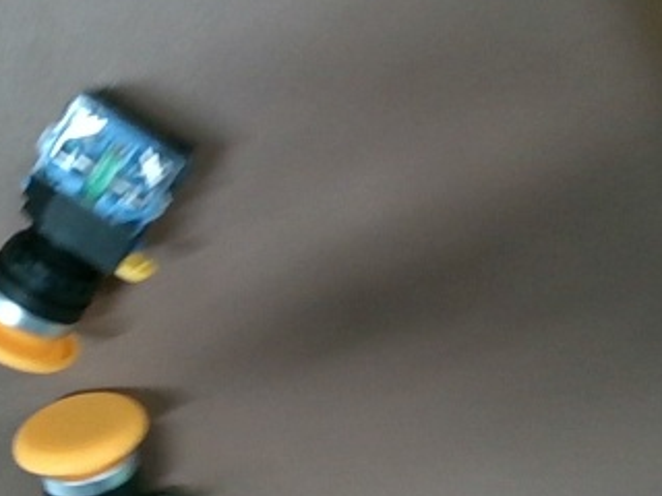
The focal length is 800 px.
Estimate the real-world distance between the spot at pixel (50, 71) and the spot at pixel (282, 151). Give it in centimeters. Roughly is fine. 7 centimeters
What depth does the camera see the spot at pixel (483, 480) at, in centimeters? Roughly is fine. 27 centimeters
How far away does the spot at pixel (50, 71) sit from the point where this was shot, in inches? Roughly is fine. 9 inches
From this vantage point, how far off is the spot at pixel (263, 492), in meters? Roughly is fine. 0.27 meters
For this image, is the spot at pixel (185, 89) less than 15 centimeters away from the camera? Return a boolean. False
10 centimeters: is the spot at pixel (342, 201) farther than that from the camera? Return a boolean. True
